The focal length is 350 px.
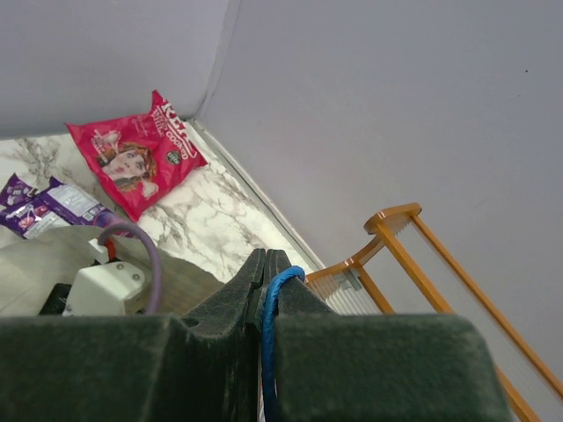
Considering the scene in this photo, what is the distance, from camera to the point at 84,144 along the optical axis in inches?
23.01

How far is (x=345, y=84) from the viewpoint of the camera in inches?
24.55

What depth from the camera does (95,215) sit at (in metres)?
0.537

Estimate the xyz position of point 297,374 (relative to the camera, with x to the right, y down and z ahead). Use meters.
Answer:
(0.001, 0.014, 0.031)

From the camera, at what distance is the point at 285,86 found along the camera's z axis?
2.331ft

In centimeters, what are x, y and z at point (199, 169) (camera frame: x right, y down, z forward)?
(-19.0, -9.8, 78.3)

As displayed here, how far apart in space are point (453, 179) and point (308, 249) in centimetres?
33.9

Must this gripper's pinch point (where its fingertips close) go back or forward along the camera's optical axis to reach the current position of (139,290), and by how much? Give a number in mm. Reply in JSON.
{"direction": "forward", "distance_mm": 145}

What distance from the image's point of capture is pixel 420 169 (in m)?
0.575

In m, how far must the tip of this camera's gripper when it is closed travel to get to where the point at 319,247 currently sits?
0.624

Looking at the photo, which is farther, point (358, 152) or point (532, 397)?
point (358, 152)

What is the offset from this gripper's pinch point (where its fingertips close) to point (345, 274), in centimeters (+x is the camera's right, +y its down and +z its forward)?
(10.1, 7.6, 37.6)

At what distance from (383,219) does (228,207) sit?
40.9 cm

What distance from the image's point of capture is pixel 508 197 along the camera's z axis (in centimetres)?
50.1

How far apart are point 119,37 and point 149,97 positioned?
0.522 feet

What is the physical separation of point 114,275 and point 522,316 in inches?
22.66

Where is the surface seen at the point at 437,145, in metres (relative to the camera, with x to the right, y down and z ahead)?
(0.245, -0.107, 0.547)

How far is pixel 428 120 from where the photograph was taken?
0.545 m

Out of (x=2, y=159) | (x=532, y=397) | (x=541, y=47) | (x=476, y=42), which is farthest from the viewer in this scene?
(x=2, y=159)

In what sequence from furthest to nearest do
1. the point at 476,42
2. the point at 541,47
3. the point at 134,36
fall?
the point at 134,36
the point at 476,42
the point at 541,47

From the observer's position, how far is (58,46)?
58.2cm

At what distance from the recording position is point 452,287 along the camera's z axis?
1.439 ft

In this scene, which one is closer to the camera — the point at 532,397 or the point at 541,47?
the point at 532,397

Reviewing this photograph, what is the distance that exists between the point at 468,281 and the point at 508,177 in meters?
0.177

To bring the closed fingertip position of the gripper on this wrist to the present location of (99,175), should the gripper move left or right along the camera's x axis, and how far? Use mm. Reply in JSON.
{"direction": "left", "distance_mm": 306}

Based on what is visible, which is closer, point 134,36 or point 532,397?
point 532,397

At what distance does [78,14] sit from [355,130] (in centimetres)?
50.8
